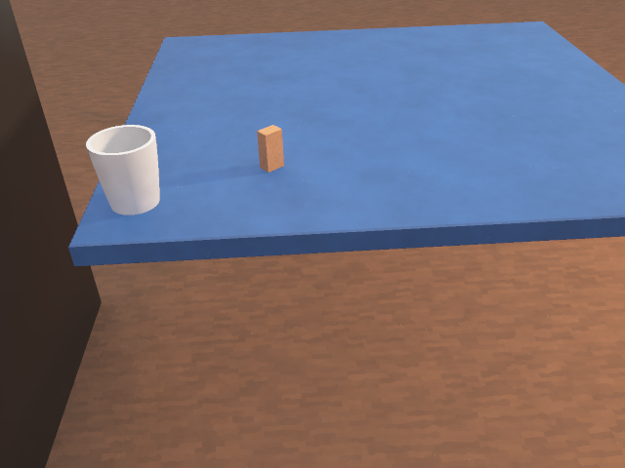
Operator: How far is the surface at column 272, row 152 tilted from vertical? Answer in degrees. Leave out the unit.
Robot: 0
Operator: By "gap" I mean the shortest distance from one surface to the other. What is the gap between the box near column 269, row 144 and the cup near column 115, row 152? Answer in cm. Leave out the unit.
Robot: 12.6
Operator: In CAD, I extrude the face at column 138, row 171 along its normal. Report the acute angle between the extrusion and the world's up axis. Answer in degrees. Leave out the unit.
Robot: 84
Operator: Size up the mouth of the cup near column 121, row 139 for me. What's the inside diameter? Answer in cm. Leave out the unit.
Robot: 6.5
